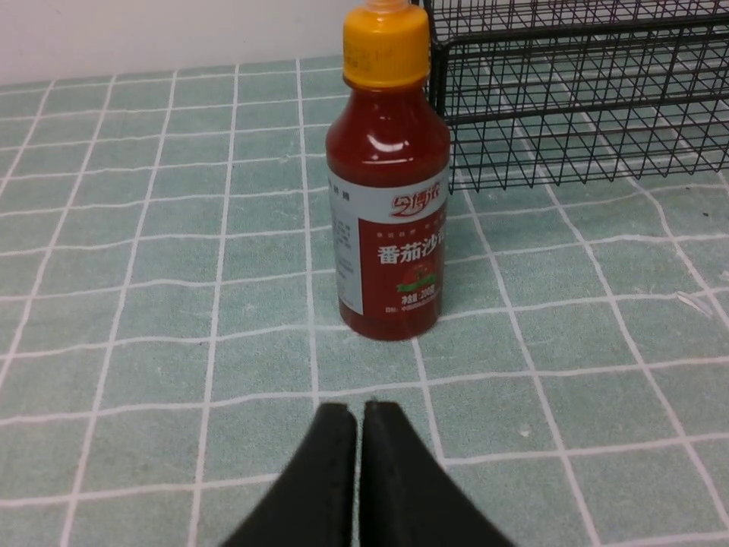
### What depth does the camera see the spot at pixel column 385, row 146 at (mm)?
256 mm.

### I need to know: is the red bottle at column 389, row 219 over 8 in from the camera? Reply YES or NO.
YES.

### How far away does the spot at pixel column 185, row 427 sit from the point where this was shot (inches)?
11.2 in.

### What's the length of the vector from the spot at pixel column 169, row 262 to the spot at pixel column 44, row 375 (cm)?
8.8 cm.

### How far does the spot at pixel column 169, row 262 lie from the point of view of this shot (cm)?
36.5 cm.

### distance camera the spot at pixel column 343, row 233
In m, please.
0.285 m.

